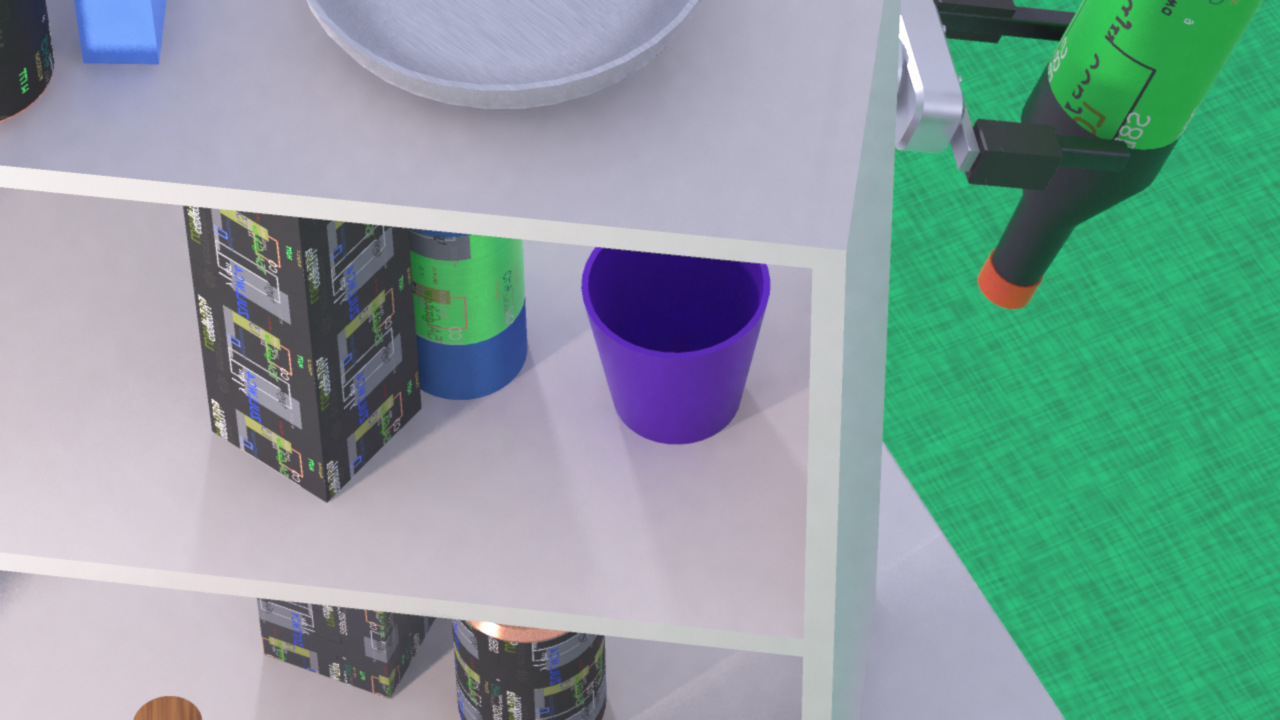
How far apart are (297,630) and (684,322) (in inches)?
12.44

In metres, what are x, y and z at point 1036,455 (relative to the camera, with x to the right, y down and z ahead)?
(0.292, 0.070, 3.652)

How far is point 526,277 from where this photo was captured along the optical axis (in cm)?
229.8

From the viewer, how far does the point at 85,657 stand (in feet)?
8.179

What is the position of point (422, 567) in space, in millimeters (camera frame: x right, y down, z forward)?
(-96, 92, 2195)

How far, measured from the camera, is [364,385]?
2.190 metres

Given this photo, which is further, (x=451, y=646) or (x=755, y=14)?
(x=451, y=646)

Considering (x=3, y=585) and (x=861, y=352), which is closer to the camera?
(x=861, y=352)

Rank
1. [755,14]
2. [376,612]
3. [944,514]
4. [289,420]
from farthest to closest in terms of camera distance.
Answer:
1. [944,514]
2. [376,612]
3. [289,420]
4. [755,14]

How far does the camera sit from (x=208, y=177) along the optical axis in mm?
1986

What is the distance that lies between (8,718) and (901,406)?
1.322m

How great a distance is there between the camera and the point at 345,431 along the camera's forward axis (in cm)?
219.7

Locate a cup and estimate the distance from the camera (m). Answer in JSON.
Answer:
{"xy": [674, 337], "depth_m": 2.265}

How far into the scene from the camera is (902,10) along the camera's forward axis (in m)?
2.441

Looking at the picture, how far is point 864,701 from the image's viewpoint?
8.158 ft

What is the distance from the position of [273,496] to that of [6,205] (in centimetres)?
21.8

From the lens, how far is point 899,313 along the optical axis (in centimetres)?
373.8

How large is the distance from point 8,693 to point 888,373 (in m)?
1.330
